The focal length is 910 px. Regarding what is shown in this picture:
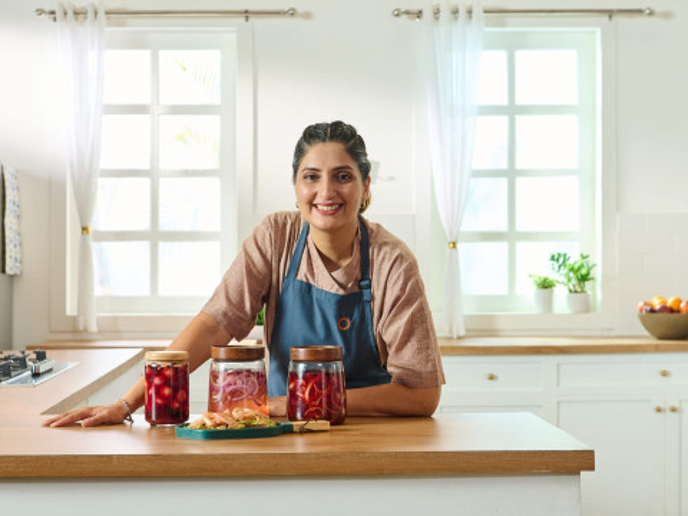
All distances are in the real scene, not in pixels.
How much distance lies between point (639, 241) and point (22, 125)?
3.20 meters

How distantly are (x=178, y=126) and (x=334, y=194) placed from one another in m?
2.95

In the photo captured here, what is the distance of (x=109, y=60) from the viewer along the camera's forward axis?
4759 mm

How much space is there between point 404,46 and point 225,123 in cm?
101

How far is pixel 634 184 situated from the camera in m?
4.72

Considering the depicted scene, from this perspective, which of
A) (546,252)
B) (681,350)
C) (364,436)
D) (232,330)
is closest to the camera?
(364,436)

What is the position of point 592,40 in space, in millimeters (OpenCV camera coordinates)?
(1312, -1146, 4838)

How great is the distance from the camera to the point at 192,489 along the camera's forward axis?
145cm

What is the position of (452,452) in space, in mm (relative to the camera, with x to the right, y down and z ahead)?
(172, 309, 1452)

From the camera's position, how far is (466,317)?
4.68 m

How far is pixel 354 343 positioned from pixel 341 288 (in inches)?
5.1

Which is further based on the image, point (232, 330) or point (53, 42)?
point (53, 42)

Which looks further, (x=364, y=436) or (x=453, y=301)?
(x=453, y=301)

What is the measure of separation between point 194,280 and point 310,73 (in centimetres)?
123

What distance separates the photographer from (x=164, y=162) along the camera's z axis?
15.7 ft

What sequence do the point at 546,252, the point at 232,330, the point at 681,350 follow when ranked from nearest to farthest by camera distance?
the point at 232,330 → the point at 681,350 → the point at 546,252

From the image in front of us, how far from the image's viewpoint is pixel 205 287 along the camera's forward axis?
4.79 m

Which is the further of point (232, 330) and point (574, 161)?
point (574, 161)

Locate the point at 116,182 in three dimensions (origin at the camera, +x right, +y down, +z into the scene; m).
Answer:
(-1.19, -0.39, 4.77)

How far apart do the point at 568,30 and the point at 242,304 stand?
10.7 feet

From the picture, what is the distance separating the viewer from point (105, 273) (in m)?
4.77

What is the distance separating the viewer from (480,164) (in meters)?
4.84

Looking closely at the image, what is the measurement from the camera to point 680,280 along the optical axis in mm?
4715
